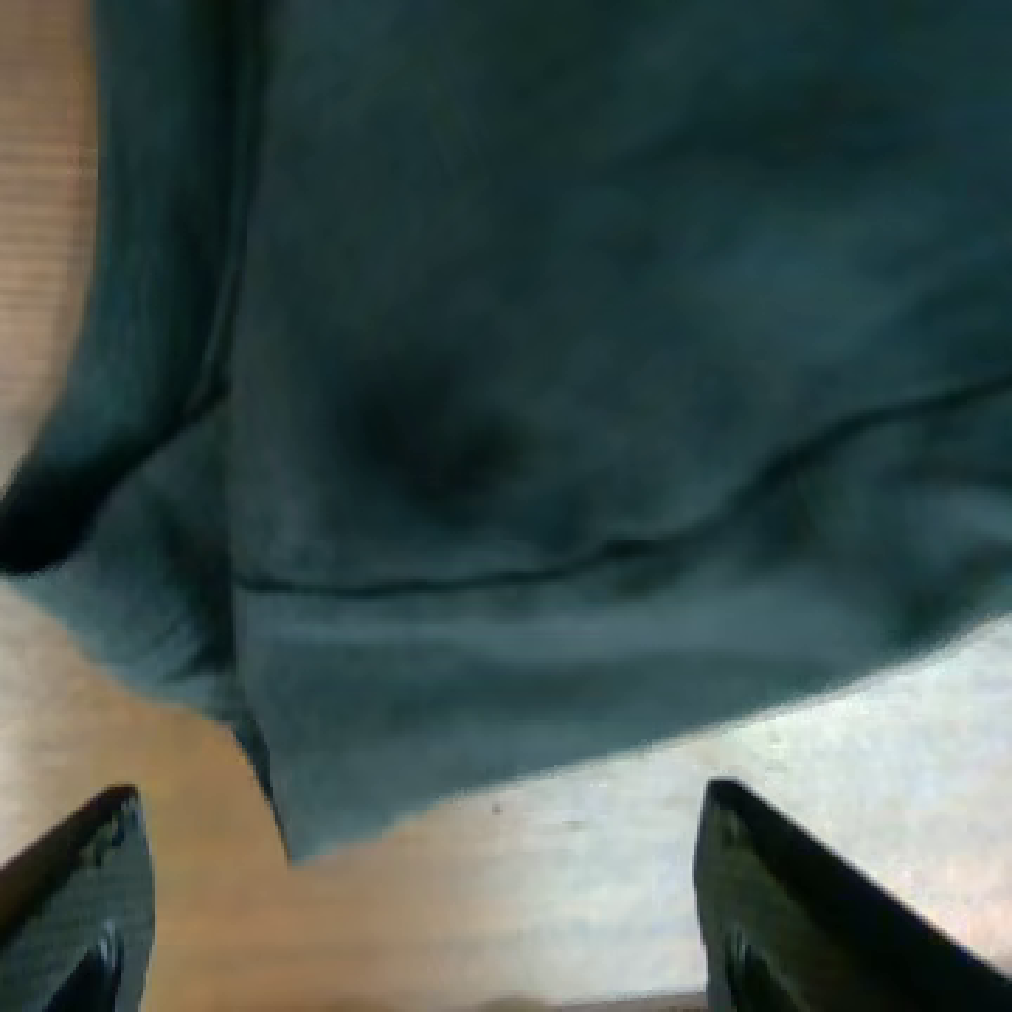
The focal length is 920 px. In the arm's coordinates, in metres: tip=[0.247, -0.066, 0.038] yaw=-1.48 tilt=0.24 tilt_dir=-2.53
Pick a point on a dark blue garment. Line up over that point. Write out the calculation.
Dark blue garment: at (692, 341)
Where the gripper would land: (385, 528)
Offset right in the picture ≈ 0.043 m
Offset up in the picture ≈ 0.027 m
Picture right, in the arm's axes = (cos(yaw), sin(yaw)) = (cos(-1.48), sin(-1.48)) = (0.091, -0.996)
Picture up, in the arm's axes = (-sin(yaw), cos(yaw)) = (0.996, 0.091)
Move = offset right · picture right + offset up · picture up = 0.043 · (0.091, -0.996) + 0.027 · (0.996, 0.091) = (0.031, -0.040) m
Target = tip + move = (0.247, -0.066) + (0.031, -0.040) = (0.278, -0.106) m
Length of the move = √(0.031² + (-0.040)²) = 0.051 m
Lined up to begin with (within 0.02 m)? 0.051 ≥ 0.02, so no
